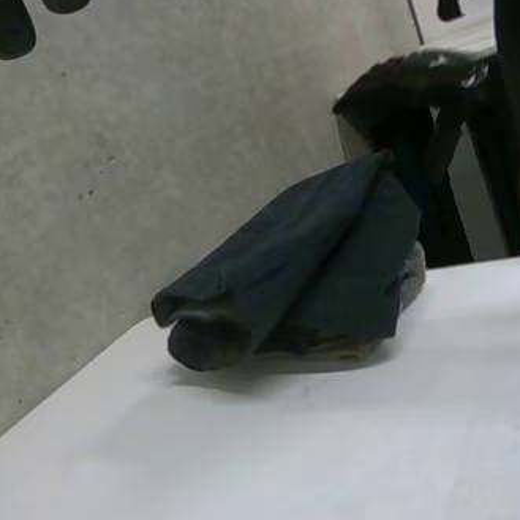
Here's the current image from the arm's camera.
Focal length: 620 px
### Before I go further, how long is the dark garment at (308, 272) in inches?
10.4 inches

